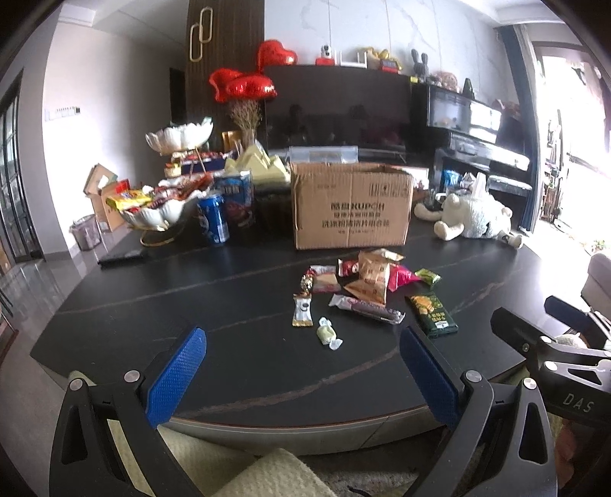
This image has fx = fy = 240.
The point at 269,177 sits 61.8 centimetres from the camera.
The front-to-back separation from the dark table located at 236,306 back to the remote located at 122,257 is 10.6 centimetres.
Between the point at 242,89 and the open cardboard box located at 351,207, the one that comes first in depth is the open cardboard box located at 351,207.
Relative to the camera, the blue can located at 212,224 sits at a depth of 46.2 centimetres.
Comparing how far the small wrapped candy located at 328,333 and the point at 386,97 are from the camera, the nearer is the small wrapped candy located at 328,333.
Measured in 3D, the distance from the point at 349,94 to the dark table located at 236,306 is 180.1 centimetres.
From where the picture was taken, the point at 483,286 is about 34.7 centimetres away.
Between the point at 373,398 and the point at 349,94, the one lying at greater depth is the point at 349,94.
